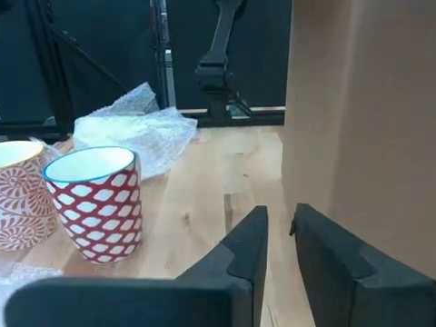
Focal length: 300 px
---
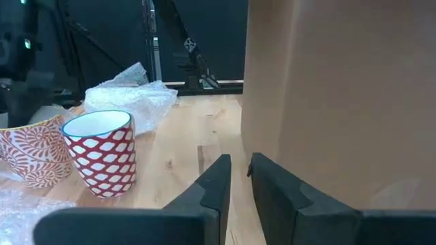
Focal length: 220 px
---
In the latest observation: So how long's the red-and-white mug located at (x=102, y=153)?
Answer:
Approximately 12.7cm.
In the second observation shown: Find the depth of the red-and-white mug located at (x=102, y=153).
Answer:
Approximately 27.5cm.
